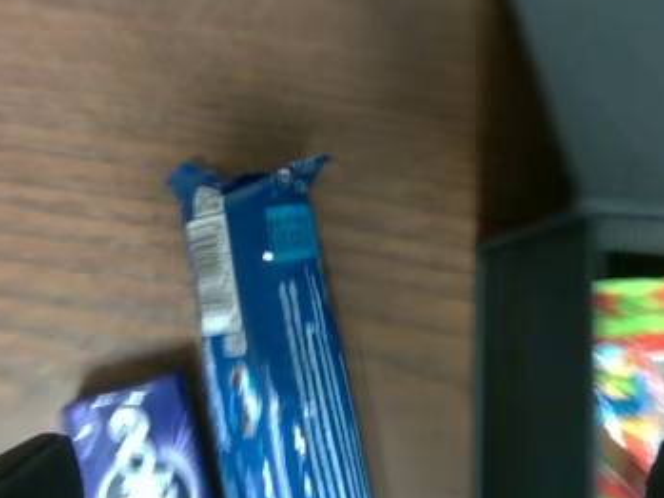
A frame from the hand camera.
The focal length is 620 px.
gap fingertips the blue Eclipse pack at pixel <292, 466>: 3.9 inches
